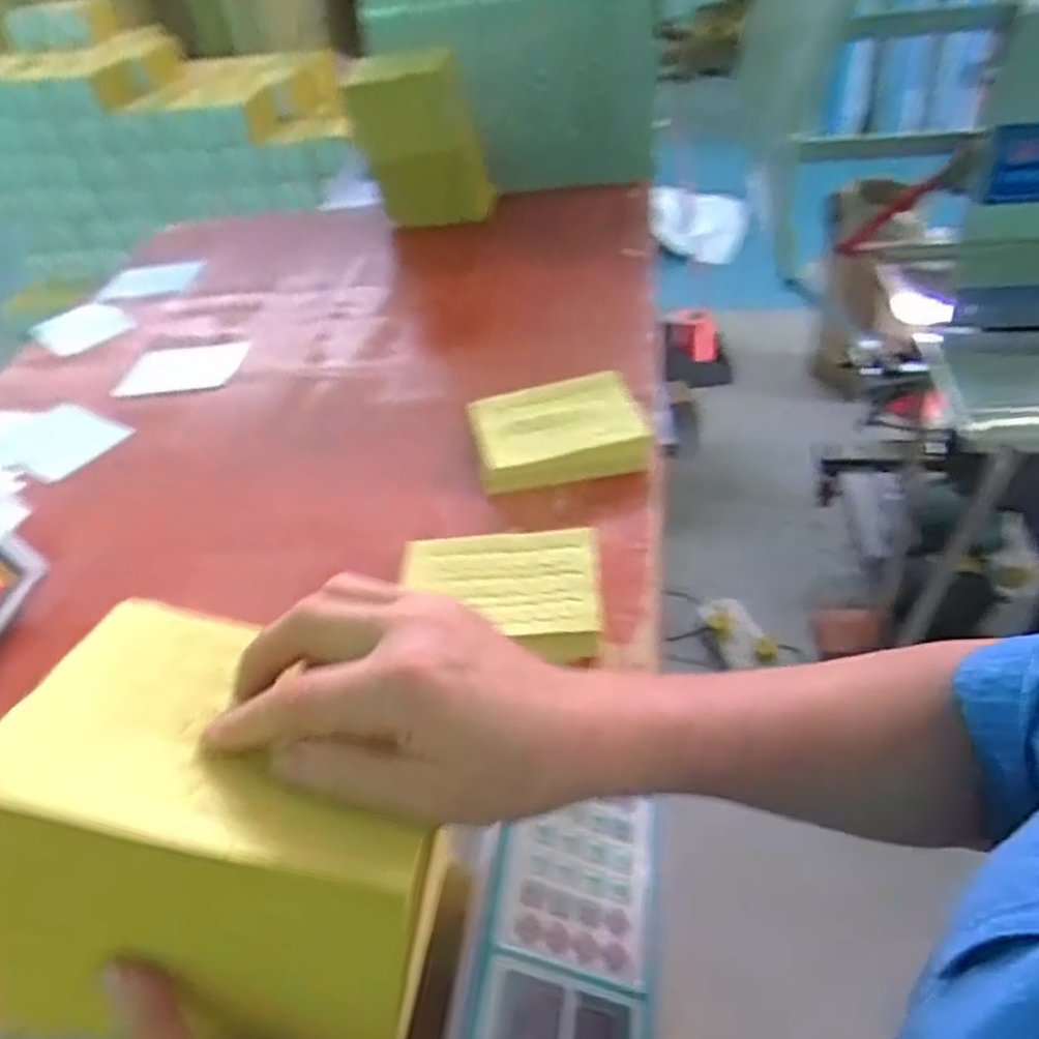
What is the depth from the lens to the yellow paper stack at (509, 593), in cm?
68.1
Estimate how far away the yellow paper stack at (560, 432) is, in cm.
84.7
